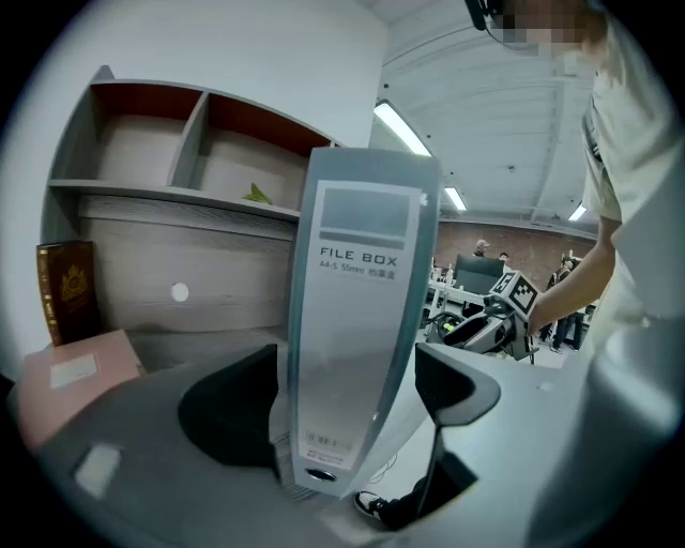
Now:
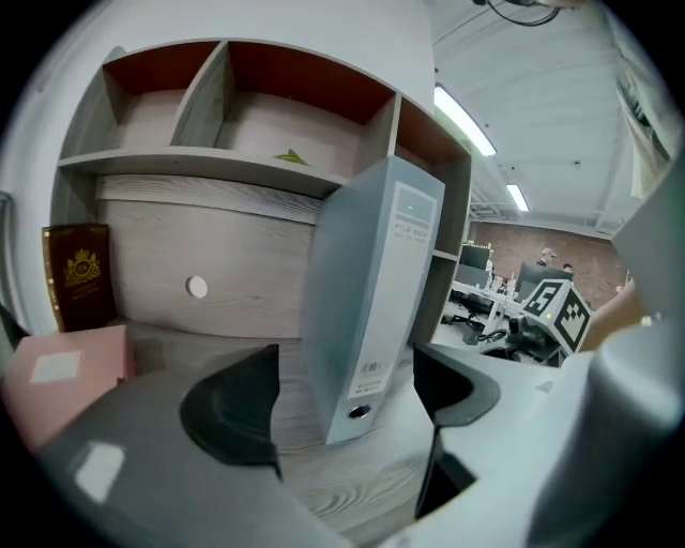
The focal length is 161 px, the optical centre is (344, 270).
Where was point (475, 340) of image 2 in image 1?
[423, 324]
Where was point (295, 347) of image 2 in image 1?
[263, 333]
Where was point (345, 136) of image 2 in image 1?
[293, 168]
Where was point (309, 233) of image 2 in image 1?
[268, 245]
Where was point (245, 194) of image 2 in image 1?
[219, 217]
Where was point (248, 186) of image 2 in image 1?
[222, 211]
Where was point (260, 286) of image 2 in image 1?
[232, 287]
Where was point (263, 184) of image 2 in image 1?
[234, 210]
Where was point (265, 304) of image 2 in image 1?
[237, 301]
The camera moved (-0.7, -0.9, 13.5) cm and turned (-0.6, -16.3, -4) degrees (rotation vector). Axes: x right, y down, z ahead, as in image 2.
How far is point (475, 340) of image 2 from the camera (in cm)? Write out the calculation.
Same point in image 1: (423, 324)
Lens distortion: too large to triangulate
Estimated depth ≈ 166.1 cm
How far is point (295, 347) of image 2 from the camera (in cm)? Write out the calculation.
Same point in image 1: (263, 333)
Lens distortion: too large to triangulate
Estimated depth ≈ 34.5 cm
